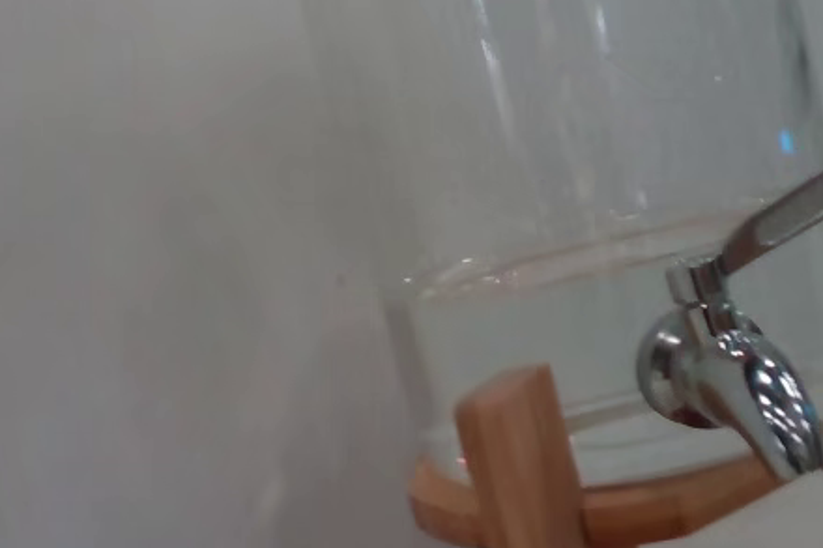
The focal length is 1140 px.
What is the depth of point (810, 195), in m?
0.28
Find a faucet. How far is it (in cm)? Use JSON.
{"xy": [707, 367], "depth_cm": 27.8}
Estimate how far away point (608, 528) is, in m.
0.30
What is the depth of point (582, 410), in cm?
31.8
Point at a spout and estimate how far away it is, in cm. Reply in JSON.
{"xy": [741, 382], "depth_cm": 26.9}
